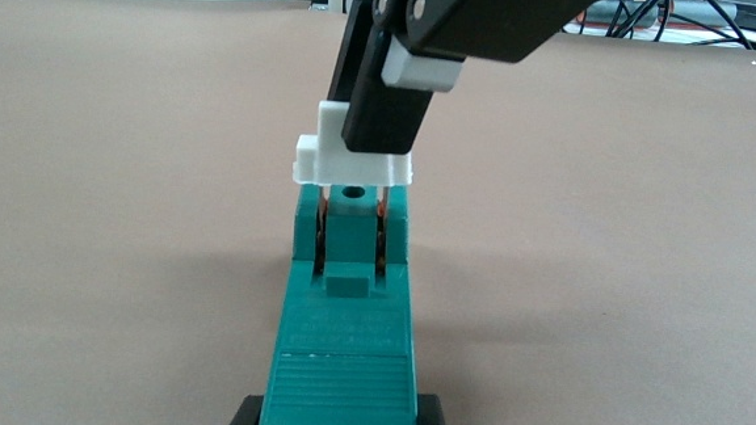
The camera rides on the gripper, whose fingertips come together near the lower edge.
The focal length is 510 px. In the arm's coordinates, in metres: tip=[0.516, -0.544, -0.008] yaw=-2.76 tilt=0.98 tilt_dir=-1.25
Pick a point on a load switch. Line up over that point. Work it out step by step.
Load switch: pixel (345, 344)
Going straight down, the gripper lands at: (342, 423)
Error right in the image ≈ -0.001 m
Error up in the image ≈ 0.009 m
Image right, in the arm's axes = (cos(yaw), sin(yaw)) = (cos(-2.76), sin(-2.76)) = (-0.928, -0.372)
Image up, in the arm's axes = (-sin(yaw), cos(yaw)) = (0.372, -0.928)
Move = error right × image right + error up × image up = -0.001 × (-0.928, -0.372) + 0.009 × (0.372, -0.928) = (0.004, -0.008) m
Target = tip + move = (0.516, -0.544) + (0.004, -0.008) = (0.520, -0.552) m
Distance to move = √(0.004² + (-0.008)²) = 0.009 m
Lined up to begin with (within 0.02 m)? 0.009 < 0.02, so yes
